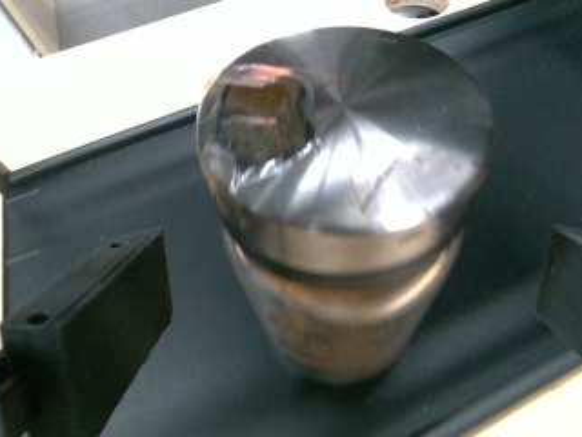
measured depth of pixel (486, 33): 26.7cm
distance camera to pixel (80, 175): 24.5cm
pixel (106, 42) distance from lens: 33.1cm
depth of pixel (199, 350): 18.3cm
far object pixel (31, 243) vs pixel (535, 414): Pixel (31, 243)
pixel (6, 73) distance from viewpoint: 32.1cm
